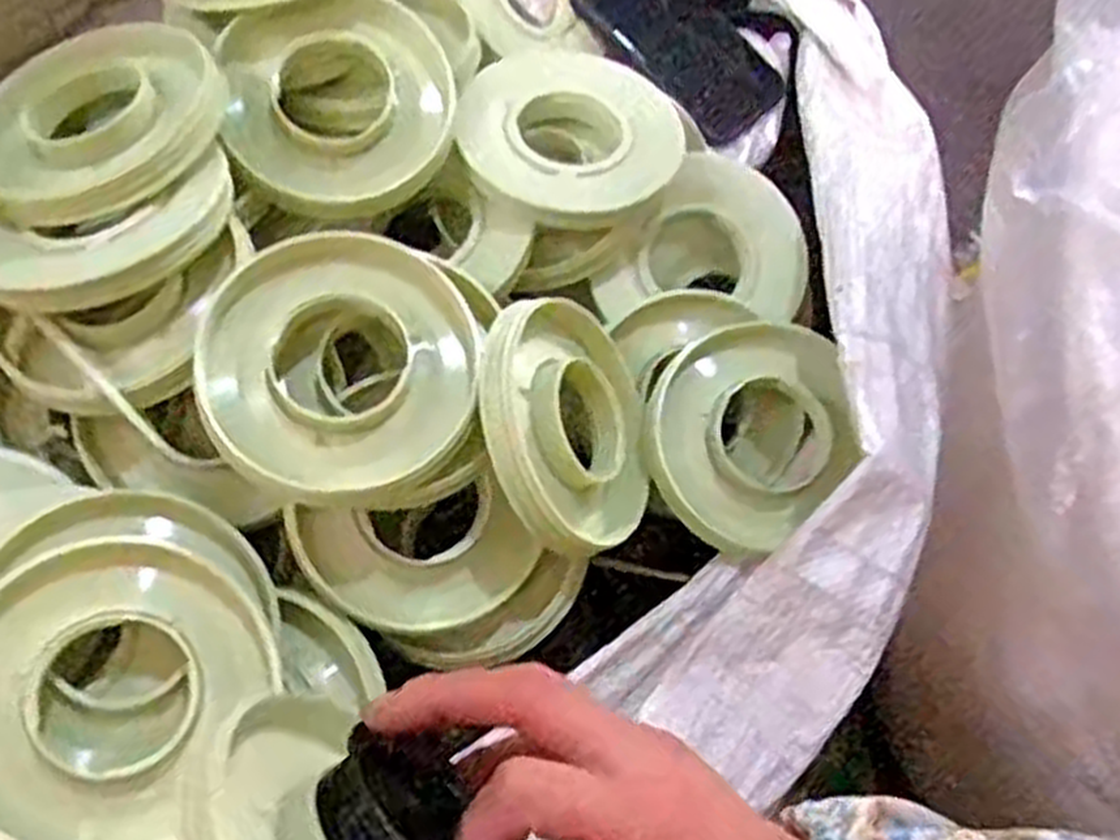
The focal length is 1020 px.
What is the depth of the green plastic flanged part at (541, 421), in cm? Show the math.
Edges: (546, 296), (578, 554)
Actual span: about 13.3 cm
Span in pixels = sqrt((578 - 546)^2 + (554 - 296)^2) = 260 px
Depth = focal length * actual span / span in pixels = 1020 * 13.3 / 260 = 52.2 cm
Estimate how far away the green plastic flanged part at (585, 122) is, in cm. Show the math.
Edges: (454, 138), (686, 138)
Actual span: about 13.7 cm
Span in pixels = 686 - 454 = 232 px
Depth = focal length * actual span / span in pixels = 1020 * 13.7 / 232 = 60.2 cm
